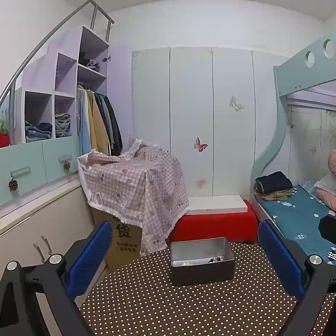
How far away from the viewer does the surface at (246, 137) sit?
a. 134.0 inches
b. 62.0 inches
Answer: b
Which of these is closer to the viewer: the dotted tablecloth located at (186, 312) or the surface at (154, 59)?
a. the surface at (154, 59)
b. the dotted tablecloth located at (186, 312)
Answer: b
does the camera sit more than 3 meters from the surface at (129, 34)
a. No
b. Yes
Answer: a
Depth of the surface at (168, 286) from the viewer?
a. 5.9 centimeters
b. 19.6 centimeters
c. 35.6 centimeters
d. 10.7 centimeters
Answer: c
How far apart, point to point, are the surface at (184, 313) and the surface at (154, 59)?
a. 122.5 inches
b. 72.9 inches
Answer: b
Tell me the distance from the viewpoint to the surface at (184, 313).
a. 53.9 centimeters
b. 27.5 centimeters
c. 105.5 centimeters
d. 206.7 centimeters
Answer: b
